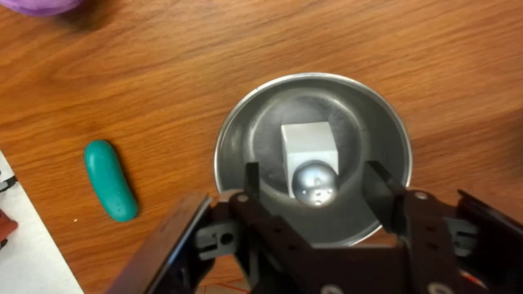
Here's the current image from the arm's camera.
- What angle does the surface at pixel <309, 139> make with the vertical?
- 4°
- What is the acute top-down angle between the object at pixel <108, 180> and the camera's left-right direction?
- 76°
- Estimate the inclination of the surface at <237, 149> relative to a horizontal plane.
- 71°
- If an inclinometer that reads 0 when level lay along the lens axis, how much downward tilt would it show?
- 71°
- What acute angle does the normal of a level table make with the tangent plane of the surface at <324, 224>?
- 21°
